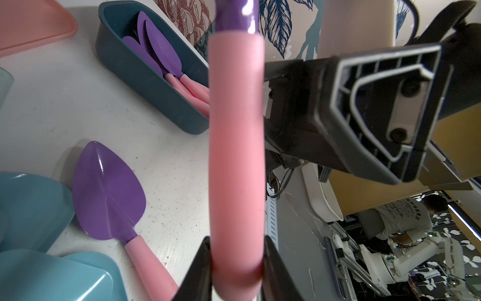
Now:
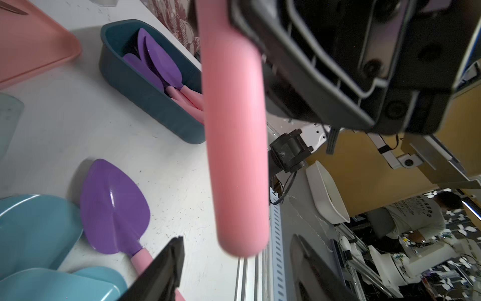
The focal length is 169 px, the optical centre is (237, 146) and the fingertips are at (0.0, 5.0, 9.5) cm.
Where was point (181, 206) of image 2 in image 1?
[178, 196]
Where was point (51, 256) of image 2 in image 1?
[40, 238]
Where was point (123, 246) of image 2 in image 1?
[117, 232]
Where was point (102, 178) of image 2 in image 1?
[97, 161]
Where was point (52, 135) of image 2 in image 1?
[43, 113]
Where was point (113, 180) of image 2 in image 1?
[108, 165]
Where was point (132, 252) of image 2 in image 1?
[126, 239]
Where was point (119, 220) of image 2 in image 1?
[114, 206]
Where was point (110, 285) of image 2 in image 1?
[102, 271]
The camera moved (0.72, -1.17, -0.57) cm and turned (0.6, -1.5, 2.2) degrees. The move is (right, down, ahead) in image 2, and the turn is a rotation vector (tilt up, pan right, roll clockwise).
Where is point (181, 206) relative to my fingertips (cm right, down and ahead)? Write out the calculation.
Same point in image 1: (178, 196)
Lens distortion: small
With the camera's turn undone = (178, 196) rotated by (-0.6, 1.5, -2.2) degrees = (185, 200)
Parallax in y = 200 - 206 = -6 px, too small to triangulate
Estimated depth: about 27.2 cm
Right of the camera: about -9.0 cm
Down from the camera: about 9.0 cm
From the fingertips = (right, down, depth) - fingertips = (-9.0, 9.0, 27.2) - (0.0, 5.0, 9.5) = (-9.0, 4.0, 17.7) cm
Would the fingertips close on that exact spot? no
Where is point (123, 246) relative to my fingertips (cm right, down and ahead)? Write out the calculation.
Same point in image 1: (117, 232)
Lens distortion: small
With the camera's turn undone = (117, 232) rotated by (-0.6, 1.5, -2.2) degrees = (126, 237)
Parallax in y = 237 - 246 = -9 px, too small to triangulate
Estimated depth: about 18.9 cm
Right of the camera: about -12.8 cm
Down from the camera: about 10.4 cm
From the fingertips = (right, down, depth) - fingertips = (-12.8, 10.4, 18.9) - (0.0, 5.0, 9.5) = (-12.8, 5.4, 9.4) cm
Would the fingertips close on that exact spot? no
